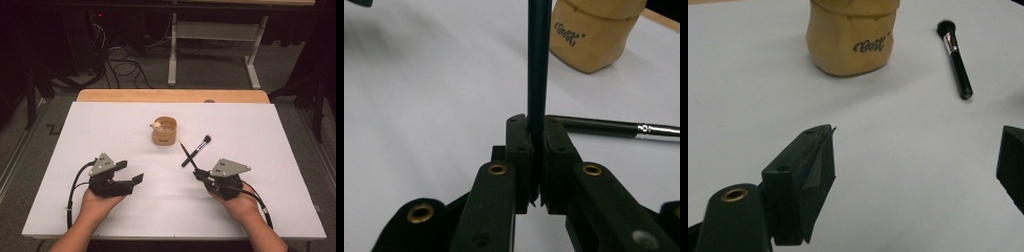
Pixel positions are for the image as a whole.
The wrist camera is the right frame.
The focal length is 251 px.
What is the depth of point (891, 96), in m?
0.231
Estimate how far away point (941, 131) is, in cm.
20.9
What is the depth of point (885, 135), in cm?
19.6
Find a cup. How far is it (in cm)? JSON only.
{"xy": [853, 38], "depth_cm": 21.0}
